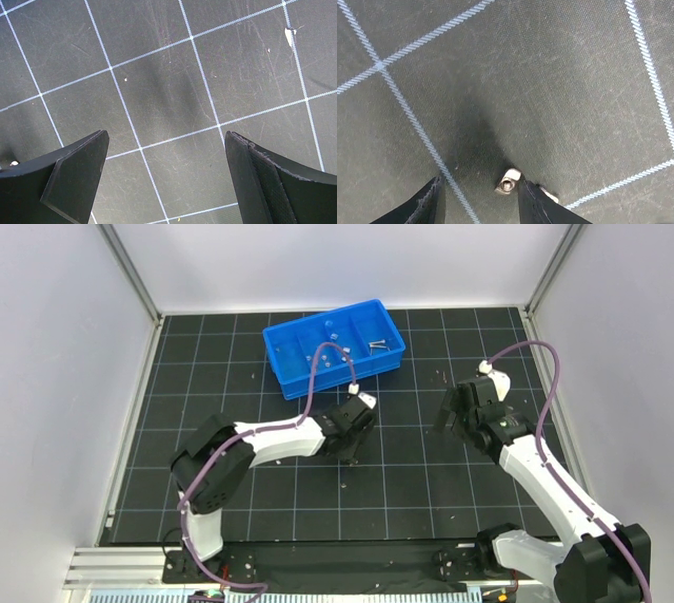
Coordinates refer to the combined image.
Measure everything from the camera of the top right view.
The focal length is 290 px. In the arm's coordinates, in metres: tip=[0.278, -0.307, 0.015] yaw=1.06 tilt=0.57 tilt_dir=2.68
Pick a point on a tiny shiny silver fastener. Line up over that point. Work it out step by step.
Tiny shiny silver fastener: at (507, 184)
Where the gripper would land: (482, 182)
Offset right in the picture ~ 0.013 m
Offset up in the picture ~ -0.001 m
Picture right, in the arm's axes = (cos(yaw), sin(yaw)) = (cos(1.06), sin(1.06)) = (0.489, 0.872)
Picture up, in the arm's axes = (-sin(yaw), cos(yaw)) = (-0.872, 0.489)
Move = offset right * picture right + offset up * picture up = 0.013 * (0.489, 0.872) + (-0.001) * (-0.872, 0.489) = (0.007, 0.011) m
New position = tip + move = (0.278, -0.307) + (0.007, 0.011) = (0.285, -0.296) m
Length of the move = sqrt(0.007**2 + 0.011**2) = 0.013 m
Lined up to begin with (within 0.02 m)? 0.013 < 0.02, so yes
